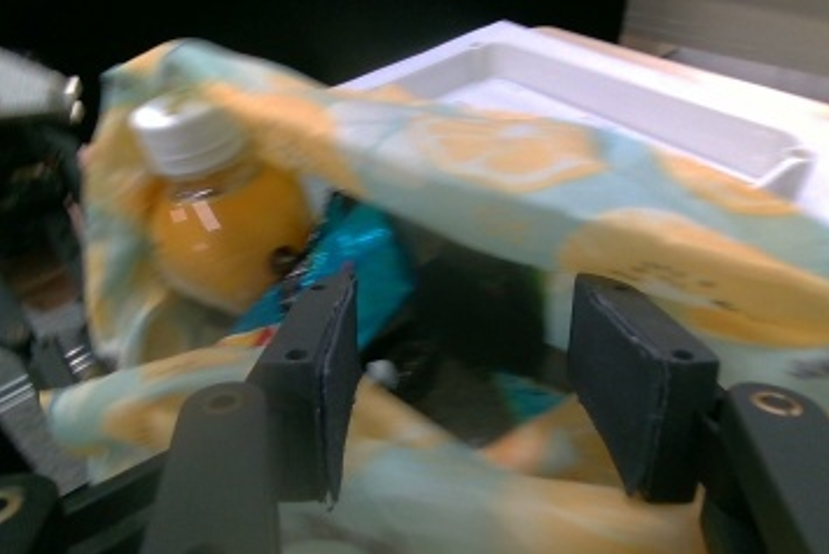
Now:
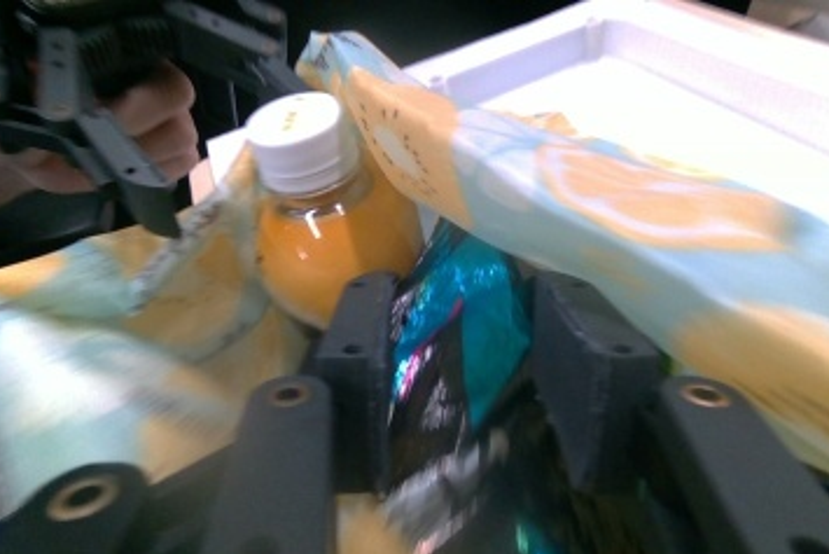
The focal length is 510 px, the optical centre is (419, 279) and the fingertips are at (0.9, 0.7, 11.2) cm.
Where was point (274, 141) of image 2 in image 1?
[159, 123]
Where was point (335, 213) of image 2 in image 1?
[227, 192]
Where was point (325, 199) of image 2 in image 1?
[217, 179]
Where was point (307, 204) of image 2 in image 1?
[199, 184]
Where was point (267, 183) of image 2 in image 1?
[157, 166]
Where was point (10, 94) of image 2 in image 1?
out of view
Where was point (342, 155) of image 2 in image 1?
[227, 137]
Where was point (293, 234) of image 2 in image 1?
[187, 214]
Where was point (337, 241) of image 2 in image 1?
[234, 219]
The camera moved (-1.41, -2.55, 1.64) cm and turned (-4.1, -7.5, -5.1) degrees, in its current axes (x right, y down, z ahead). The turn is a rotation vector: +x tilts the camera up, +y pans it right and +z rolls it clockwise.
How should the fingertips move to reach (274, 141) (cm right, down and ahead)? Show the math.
Match in image 1: (159, 123)
Lens distortion: small
Corrected for the turn = (159, 123) rotated by (4.1, 7.5, 5.1) degrees = (249, 73)
Disparity in y = 73 - 141 = -68 px
Pixels from centre = 73 - 279 = -206 px
Depth = (focal length * move down - pixels from centre * move ahead) / disparity = (510 * (-2.55) - (-206) * 1.64) / (-68) = (-1300.5 - (-337.84)) / (-68) = -962.66 / (-68) = 14.2 cm
Right of the camera = (x - centre x) * depth / focal length = (274 - 419) * 14.2 / 510 = -4.0 cm
Down from the camera = (y - centre y) * depth / focal length = (141 - 279) * 14.2 / 510 = -3.8 cm
From the fingertips = (right, down, depth) - fingertips = (-4.0, -3.8, 14.2) - (0.9, 0.7, 11.2) = (-4.9, -4.5, 3.0) cm
Between the fingers? no
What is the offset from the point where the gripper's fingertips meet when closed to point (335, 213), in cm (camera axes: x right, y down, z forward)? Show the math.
Match in image 1: (227, 192)
Lens distortion: small
Corrected for the turn = (227, 192) rotated by (4.1, 7.5, 5.1) degrees = (307, 144)
Disparity in y = 144 - 213 = -69 px
Pixels from centre = 144 - 279 = -135 px
Depth = (focal length * move down - pixels from centre * move ahead) / disparity = (510 * (-2.55) - (-135) * 1.64) / (-69) = (-1300.5 - (-221.4)) / (-69) = -1079.1 / (-69) = 15.6 cm
Right of the camera = (x - centre x) * depth / focal length = (335 - 419) * 15.6 / 510 = -2.6 cm
Down from the camera = (y - centre y) * depth / focal length = (213 - 279) * 15.6 / 510 = -2.0 cm
From the fingertips = (right, down, depth) - fingertips = (-2.6, -2.0, 15.6) - (0.9, 0.7, 11.2) = (-3.5, -2.7, 4.4) cm
Between the fingers? no
